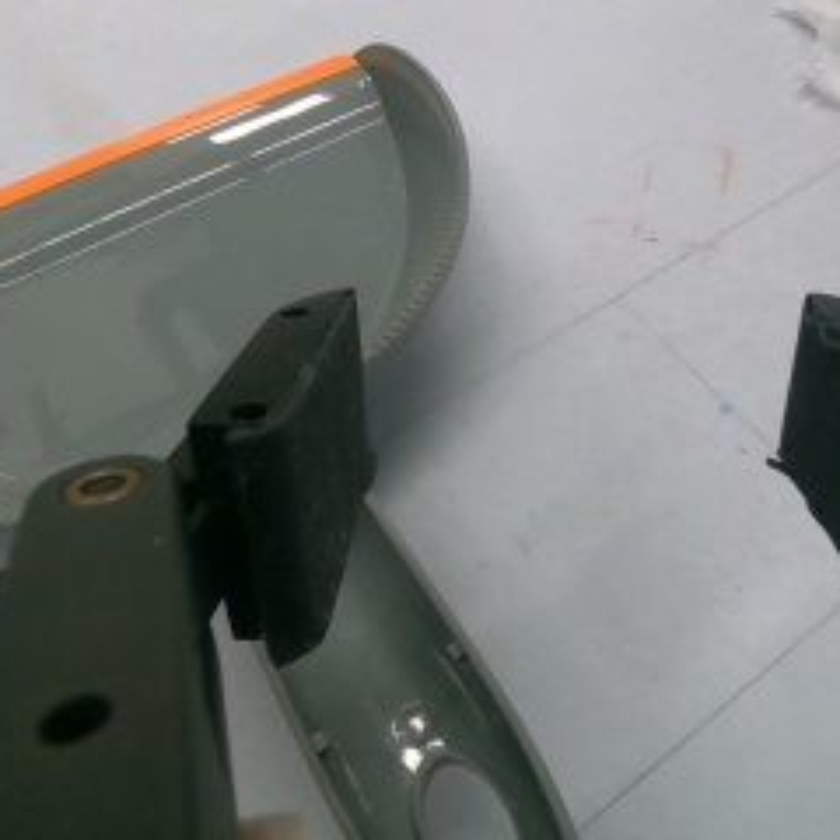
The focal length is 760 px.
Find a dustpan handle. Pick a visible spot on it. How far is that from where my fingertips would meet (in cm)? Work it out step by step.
Where the fingertips would meet: pixel (565, 387), depth: about 10.8 cm
Dustpan handle: pixel (404, 698), depth: about 11.8 cm
Ahead = object depth - fingertip depth = 11.8 - 10.8 = 1.0 cm
Right of the fingertips: about -2.5 cm
Down from the fingertips: about 4.8 cm
Distance = sqrt(ahead^2 + right^2 + down^2) = sqrt(1.0^2 + (-2.5)^2 + 4.8^2) = 5.5 cm
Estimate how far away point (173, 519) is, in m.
0.071
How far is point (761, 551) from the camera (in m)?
0.165
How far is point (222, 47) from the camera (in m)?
0.264
